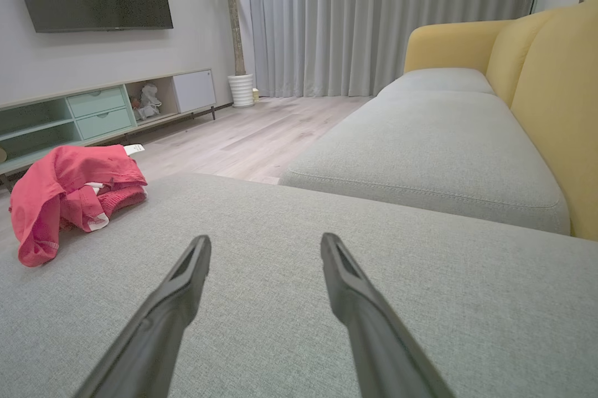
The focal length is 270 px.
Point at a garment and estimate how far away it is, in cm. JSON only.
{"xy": [71, 194], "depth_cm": 40.5}
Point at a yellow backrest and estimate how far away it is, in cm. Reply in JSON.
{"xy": [560, 111], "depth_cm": 61.4}
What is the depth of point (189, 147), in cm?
212.6
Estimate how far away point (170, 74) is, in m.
2.371
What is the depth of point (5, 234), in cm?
125.1
